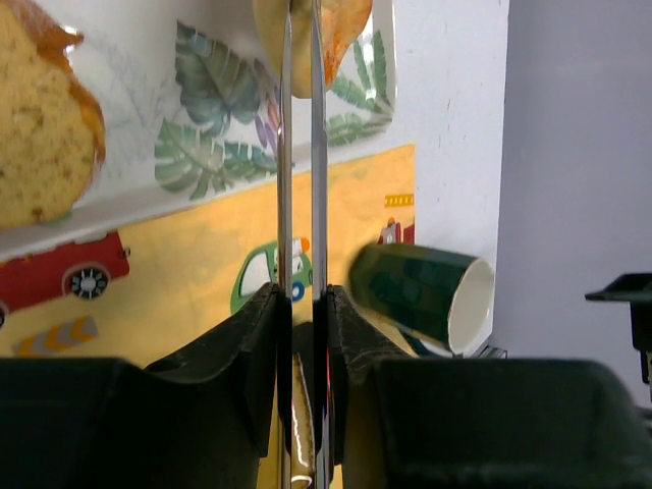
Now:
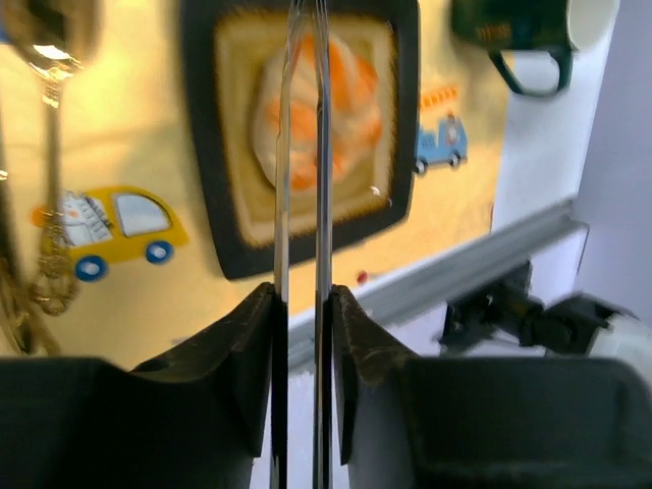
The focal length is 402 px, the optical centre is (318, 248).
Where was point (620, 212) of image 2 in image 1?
[530, 342]
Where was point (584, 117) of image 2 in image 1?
hidden
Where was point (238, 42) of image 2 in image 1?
hidden
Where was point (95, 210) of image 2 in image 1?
out of view
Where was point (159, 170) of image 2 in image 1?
out of view
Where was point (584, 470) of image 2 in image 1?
on the gripper
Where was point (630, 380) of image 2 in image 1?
on the gripper
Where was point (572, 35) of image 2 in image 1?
[456, 347]
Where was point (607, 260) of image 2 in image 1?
hidden
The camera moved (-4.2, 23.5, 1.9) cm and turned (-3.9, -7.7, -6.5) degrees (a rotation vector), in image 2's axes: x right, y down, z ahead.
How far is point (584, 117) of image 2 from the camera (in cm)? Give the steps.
In image 1: hidden, so can't triangulate
Depth by eye ≈ 58.7 cm
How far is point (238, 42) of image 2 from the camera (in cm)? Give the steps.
In image 1: hidden, so can't triangulate
Depth by eye ≈ 25.0 cm
